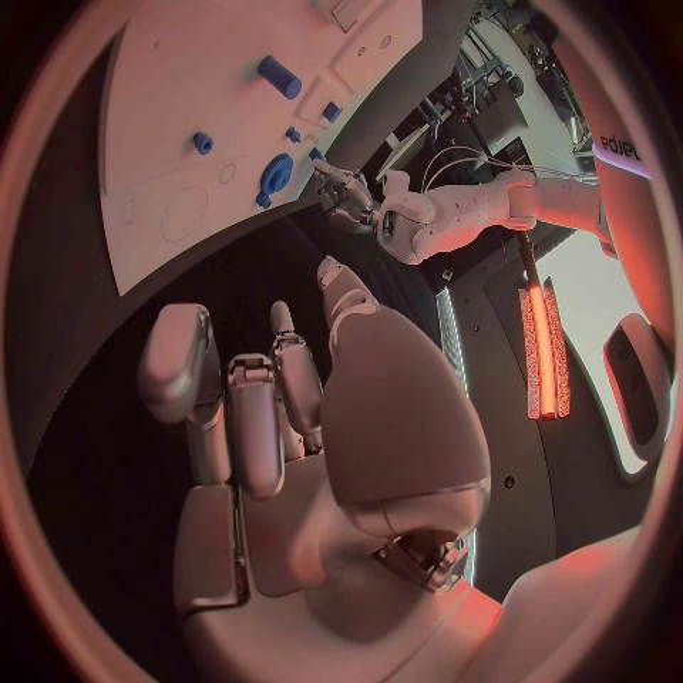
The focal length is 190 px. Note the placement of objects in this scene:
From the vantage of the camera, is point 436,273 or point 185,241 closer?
point 185,241

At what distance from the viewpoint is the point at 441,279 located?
2.799m

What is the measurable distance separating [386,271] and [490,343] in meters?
1.267

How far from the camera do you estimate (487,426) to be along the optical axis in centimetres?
125.0

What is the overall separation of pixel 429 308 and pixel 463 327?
0.510 meters

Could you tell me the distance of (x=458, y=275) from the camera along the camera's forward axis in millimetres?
2643

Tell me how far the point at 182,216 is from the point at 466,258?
10.883 feet

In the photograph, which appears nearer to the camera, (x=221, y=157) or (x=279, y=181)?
(x=221, y=157)

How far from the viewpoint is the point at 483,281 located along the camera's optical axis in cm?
212.8

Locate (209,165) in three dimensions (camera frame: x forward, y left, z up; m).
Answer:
(0.142, 0.130, 0.146)

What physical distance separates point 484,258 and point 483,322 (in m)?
1.125

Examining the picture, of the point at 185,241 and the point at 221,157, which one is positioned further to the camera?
the point at 185,241

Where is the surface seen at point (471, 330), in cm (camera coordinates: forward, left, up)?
(192.3, -158.9, 10.1)

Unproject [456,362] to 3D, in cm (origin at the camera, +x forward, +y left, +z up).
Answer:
(189.1, -133.5, -18.3)

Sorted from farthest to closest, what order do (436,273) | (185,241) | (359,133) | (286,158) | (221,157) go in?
(436,273)
(359,133)
(286,158)
(185,241)
(221,157)

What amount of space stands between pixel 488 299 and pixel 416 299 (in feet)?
3.244

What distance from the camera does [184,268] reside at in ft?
0.780

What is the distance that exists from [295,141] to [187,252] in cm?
20.2

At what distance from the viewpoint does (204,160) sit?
13.0 cm

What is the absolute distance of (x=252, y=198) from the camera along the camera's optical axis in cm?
26.1

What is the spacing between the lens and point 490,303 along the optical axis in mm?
1848

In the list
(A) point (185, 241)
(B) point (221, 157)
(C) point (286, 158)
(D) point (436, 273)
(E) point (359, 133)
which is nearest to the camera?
(B) point (221, 157)

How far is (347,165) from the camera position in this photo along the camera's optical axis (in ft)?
1.683
